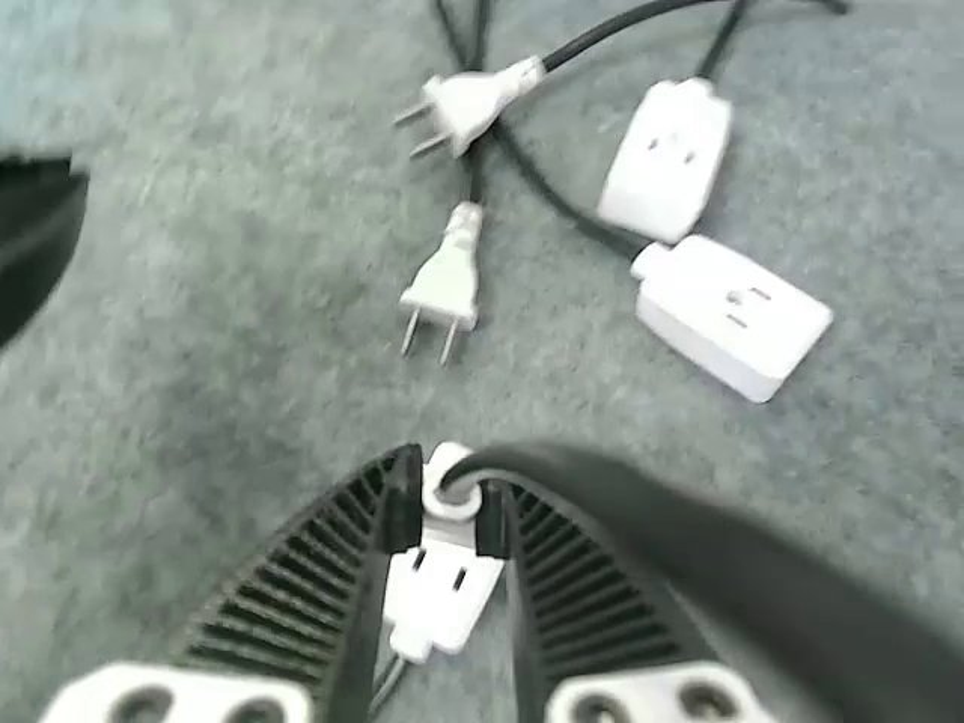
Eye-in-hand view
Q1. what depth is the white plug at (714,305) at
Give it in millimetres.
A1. 201 mm

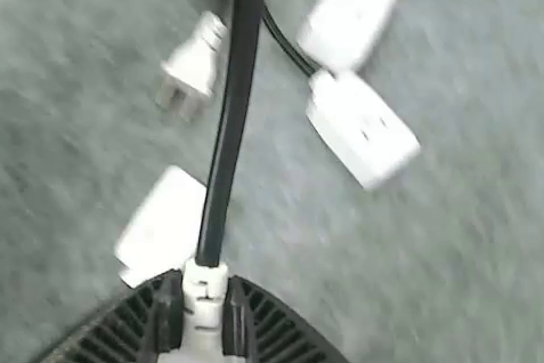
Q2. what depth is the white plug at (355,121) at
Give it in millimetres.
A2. 249 mm

